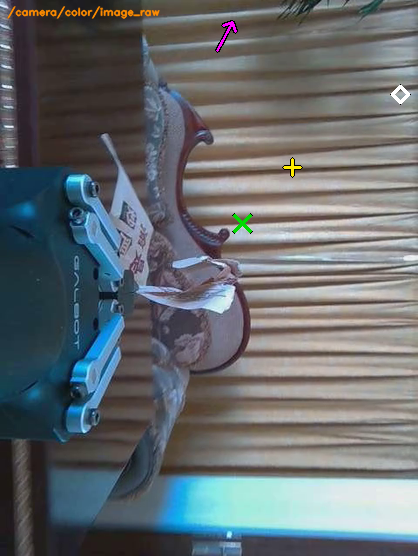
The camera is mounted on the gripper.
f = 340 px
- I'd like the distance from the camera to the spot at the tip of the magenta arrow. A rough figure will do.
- 8 ft
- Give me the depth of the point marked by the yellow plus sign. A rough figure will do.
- 8 ft
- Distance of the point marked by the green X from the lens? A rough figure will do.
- 8 ft
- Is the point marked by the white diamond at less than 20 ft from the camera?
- yes
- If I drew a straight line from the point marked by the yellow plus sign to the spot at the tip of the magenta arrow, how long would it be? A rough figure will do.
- 4 ft
